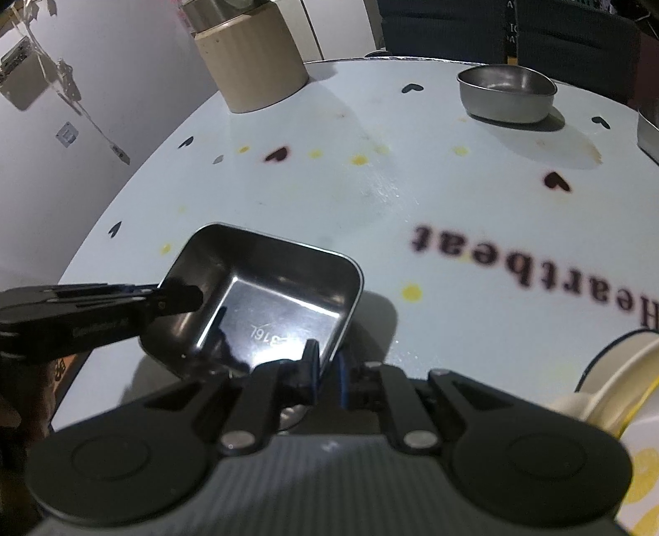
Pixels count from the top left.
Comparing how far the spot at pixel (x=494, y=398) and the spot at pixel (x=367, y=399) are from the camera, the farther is the spot at pixel (x=367, y=399).
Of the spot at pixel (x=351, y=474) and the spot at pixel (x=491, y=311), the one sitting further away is the spot at pixel (x=491, y=311).
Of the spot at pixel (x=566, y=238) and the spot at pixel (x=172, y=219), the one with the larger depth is the spot at pixel (x=172, y=219).
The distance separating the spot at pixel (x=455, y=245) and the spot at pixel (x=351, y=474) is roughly 20.0 centimeters.
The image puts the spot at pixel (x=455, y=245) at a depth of 21.6 centimeters.
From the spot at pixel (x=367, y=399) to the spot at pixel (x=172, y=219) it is 33.7 centimeters.
